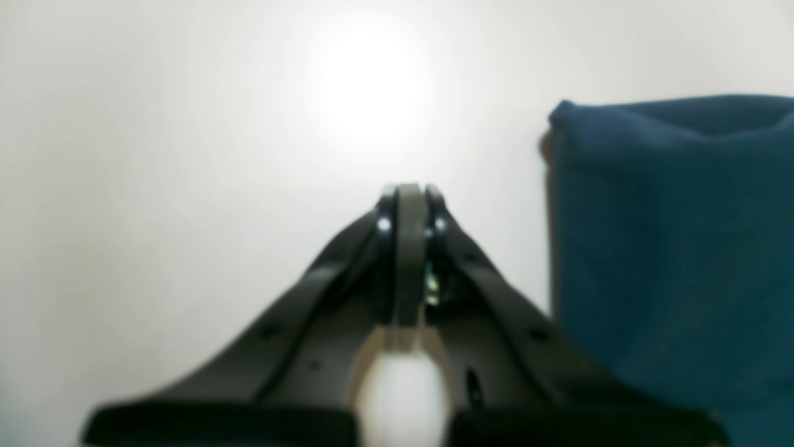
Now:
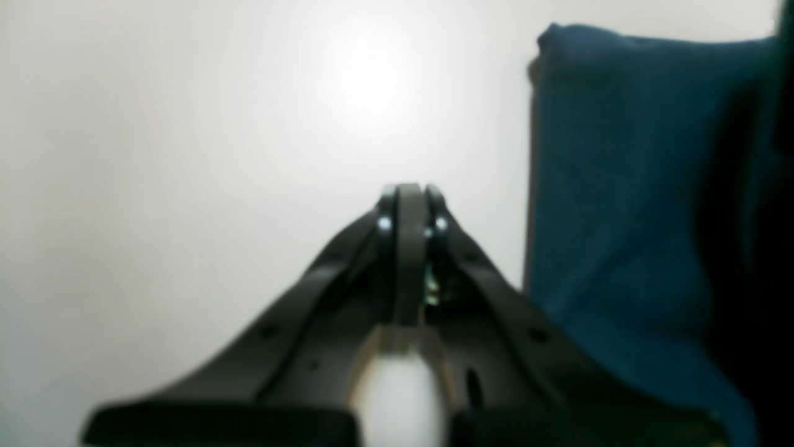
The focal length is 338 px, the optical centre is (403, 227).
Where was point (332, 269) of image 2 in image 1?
on the gripper
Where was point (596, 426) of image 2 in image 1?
on the gripper
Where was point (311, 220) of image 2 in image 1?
[249, 287]
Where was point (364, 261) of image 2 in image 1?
on the gripper
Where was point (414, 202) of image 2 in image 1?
on the gripper
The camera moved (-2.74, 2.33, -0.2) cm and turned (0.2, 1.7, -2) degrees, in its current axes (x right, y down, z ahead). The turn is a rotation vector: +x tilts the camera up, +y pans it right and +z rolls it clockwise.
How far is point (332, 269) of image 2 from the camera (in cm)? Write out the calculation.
Same point in image 1: it moves with the camera, so can't triangulate
Estimated depth ≈ 8.0 cm
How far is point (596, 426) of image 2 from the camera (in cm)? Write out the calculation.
Same point in image 1: it moves with the camera, so can't triangulate
Estimated depth ≈ 4.0 cm
